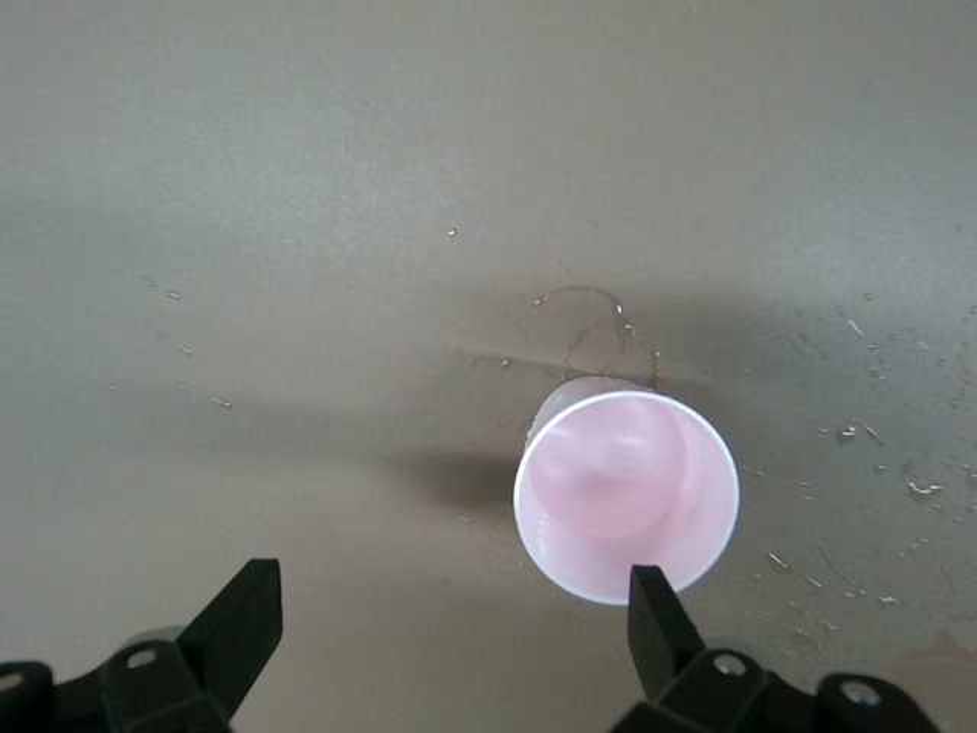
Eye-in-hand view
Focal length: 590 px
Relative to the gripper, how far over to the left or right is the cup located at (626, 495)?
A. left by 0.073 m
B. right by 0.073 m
B

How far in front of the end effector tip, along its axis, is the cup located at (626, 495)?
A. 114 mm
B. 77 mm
A

